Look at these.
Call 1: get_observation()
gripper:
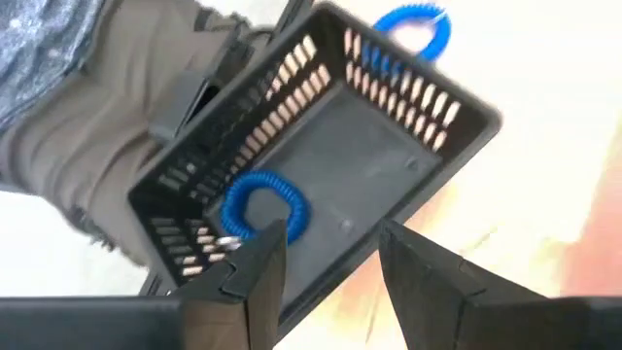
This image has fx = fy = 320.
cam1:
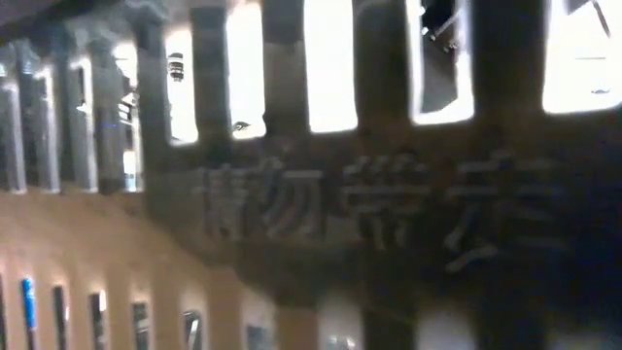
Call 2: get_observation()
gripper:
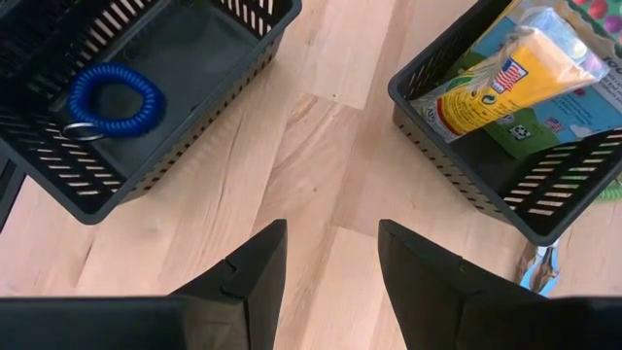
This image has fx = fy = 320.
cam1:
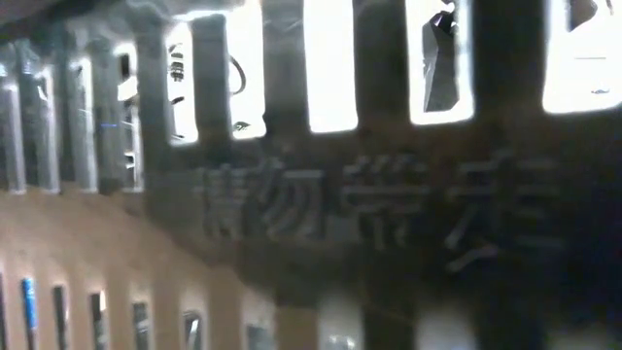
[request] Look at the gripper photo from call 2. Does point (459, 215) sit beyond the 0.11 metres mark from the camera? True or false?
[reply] True.
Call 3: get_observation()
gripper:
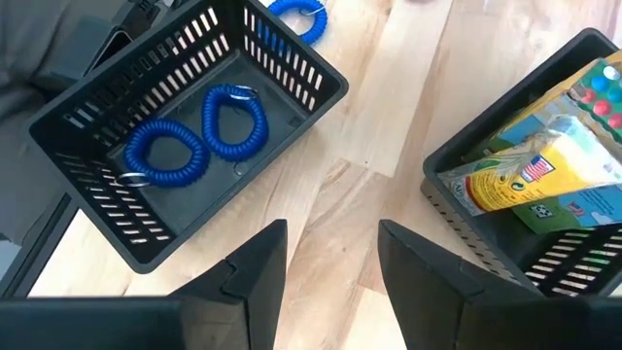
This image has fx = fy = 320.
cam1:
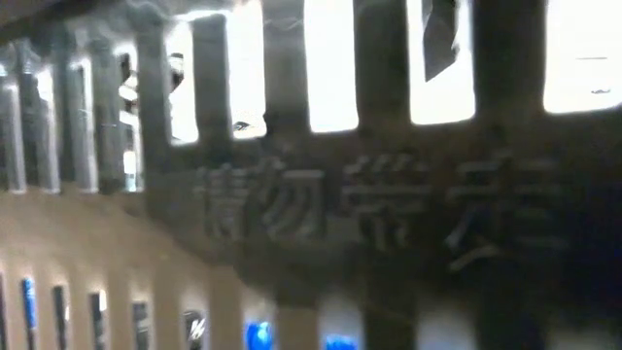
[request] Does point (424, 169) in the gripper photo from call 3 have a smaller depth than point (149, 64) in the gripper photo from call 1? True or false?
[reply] True.
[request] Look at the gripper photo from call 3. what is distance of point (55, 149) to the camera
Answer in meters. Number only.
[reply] 0.179
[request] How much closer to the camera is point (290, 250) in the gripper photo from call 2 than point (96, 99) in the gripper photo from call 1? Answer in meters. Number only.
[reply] 0.328
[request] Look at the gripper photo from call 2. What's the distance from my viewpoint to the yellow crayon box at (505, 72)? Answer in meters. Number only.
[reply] 0.128
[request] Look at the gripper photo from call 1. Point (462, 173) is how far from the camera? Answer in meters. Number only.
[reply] 0.171
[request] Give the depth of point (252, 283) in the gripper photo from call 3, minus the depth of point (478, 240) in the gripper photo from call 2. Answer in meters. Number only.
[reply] -0.142
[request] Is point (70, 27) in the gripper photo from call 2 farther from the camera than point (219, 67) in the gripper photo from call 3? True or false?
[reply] False.
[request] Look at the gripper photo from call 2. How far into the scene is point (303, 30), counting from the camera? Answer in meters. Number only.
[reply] 0.219
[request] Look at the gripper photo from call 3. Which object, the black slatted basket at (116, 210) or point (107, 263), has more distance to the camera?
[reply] point (107, 263)
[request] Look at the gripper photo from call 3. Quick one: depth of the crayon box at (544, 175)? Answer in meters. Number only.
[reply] 0.142
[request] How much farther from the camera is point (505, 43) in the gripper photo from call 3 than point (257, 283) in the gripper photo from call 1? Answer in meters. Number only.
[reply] 0.197
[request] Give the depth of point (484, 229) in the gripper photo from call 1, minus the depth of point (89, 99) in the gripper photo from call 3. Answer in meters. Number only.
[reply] -0.027
